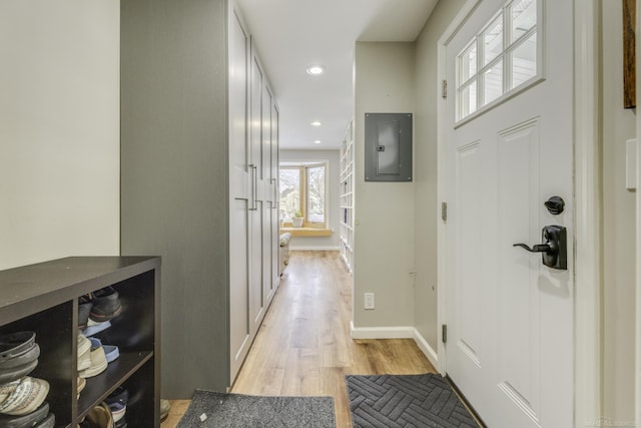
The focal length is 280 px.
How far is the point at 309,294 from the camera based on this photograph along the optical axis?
10.8 feet

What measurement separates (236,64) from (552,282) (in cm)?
180

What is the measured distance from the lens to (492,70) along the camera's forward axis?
1.25 metres

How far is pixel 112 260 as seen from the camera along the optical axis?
42.8 inches

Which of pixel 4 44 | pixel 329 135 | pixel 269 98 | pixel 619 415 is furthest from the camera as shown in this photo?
pixel 329 135

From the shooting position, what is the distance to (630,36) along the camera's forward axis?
668 mm

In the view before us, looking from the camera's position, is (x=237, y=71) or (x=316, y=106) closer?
(x=237, y=71)

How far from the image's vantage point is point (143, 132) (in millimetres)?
1446

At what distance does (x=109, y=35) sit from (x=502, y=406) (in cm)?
240

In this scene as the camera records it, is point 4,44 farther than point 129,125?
No

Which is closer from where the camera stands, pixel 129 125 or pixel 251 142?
pixel 129 125

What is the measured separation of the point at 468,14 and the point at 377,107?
80 cm

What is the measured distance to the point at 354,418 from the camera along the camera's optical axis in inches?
51.9

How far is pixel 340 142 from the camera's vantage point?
19.4 feet

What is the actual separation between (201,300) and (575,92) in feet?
5.51

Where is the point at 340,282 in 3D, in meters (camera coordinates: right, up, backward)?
(0.26, -0.92, -3.84)

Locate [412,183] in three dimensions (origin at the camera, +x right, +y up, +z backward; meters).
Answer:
(0.69, 0.23, -2.13)

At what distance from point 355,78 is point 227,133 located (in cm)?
119

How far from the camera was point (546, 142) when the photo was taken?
932mm

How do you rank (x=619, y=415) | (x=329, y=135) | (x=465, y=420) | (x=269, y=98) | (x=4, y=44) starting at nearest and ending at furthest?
(x=619, y=415), (x=4, y=44), (x=465, y=420), (x=269, y=98), (x=329, y=135)

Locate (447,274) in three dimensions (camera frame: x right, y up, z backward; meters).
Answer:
(0.73, -0.34, -1.63)

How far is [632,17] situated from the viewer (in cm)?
67

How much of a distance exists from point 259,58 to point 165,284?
1.94m
